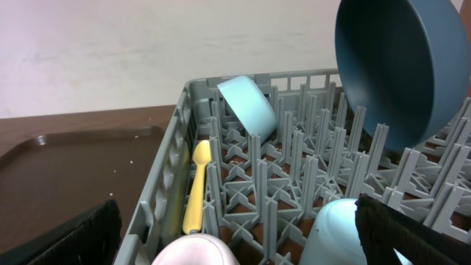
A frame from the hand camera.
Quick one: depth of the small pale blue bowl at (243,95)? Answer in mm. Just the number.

349

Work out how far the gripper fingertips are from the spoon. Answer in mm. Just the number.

276

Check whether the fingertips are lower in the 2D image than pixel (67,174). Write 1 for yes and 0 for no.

1

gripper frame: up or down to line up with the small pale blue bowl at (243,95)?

down

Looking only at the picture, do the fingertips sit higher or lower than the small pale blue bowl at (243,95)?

lower

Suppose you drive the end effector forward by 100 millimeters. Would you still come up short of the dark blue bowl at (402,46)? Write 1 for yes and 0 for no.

1

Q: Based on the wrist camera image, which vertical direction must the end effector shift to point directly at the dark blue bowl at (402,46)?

up

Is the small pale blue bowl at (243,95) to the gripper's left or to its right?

right

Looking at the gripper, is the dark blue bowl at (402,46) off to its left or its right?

right

